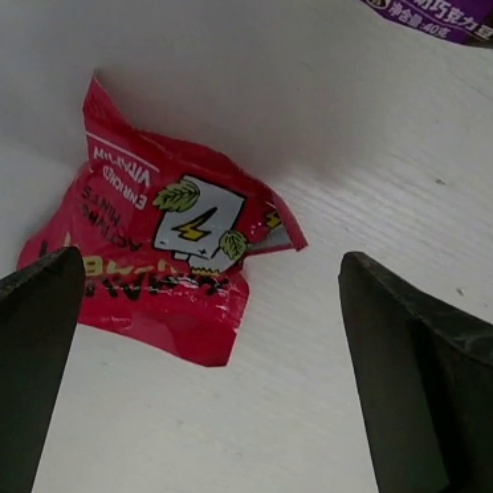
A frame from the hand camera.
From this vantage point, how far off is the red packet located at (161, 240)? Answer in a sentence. The picture puts the red packet located at (161, 240) at a depth of 6.3 in.
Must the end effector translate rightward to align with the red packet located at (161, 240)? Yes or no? no
